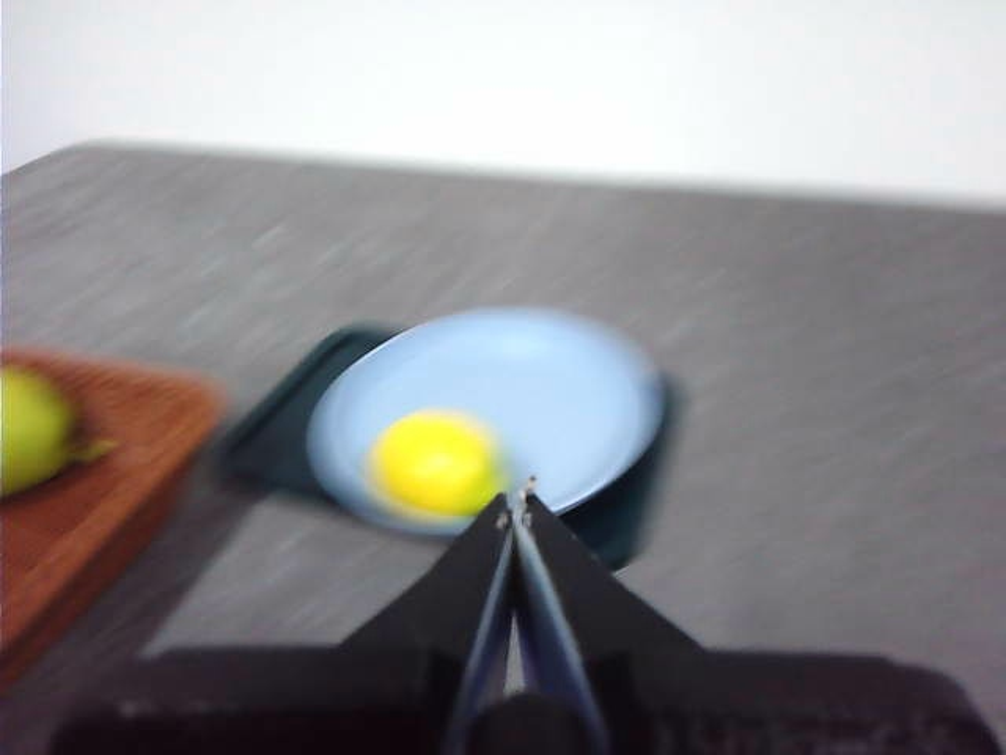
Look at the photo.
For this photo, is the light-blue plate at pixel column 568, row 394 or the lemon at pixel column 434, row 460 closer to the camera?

The lemon is in front.

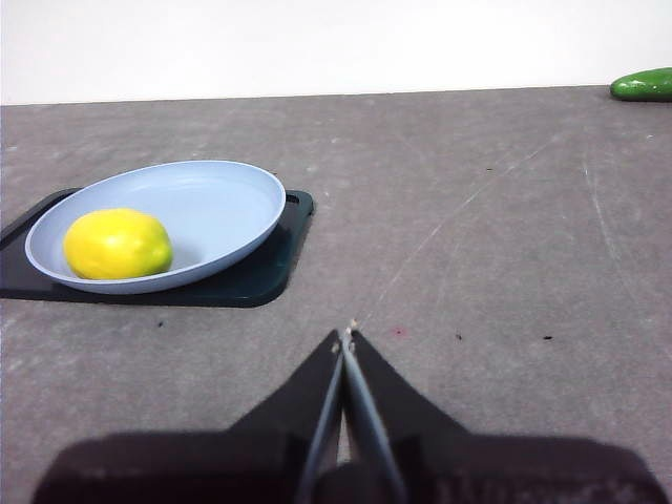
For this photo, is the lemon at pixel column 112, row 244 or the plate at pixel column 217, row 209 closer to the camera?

The lemon is in front.

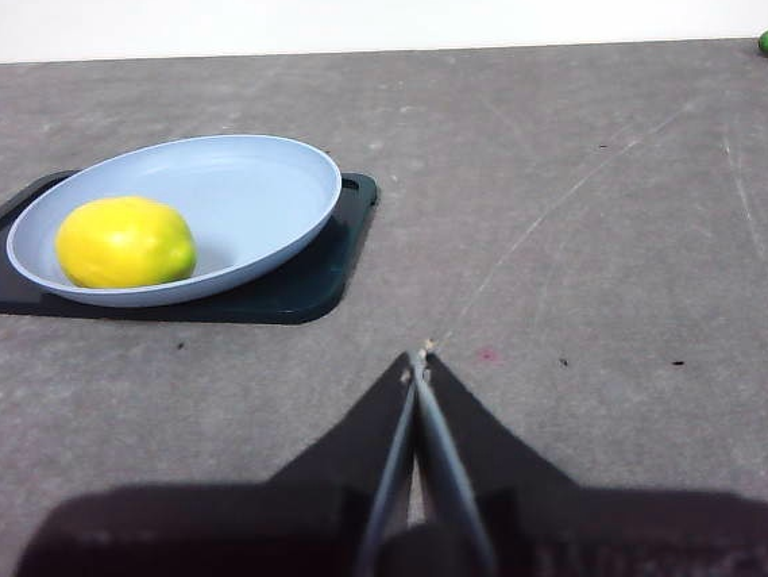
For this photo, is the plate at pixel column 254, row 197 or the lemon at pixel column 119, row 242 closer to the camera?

The lemon is in front.

